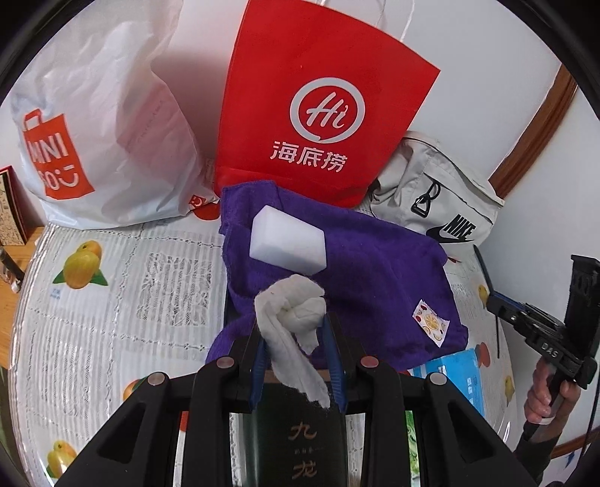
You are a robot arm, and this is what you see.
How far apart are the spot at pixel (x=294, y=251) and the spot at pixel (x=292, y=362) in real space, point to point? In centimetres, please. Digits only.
14.3

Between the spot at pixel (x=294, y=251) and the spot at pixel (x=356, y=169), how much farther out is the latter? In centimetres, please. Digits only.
5.6

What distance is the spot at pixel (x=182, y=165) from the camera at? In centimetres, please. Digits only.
22.3

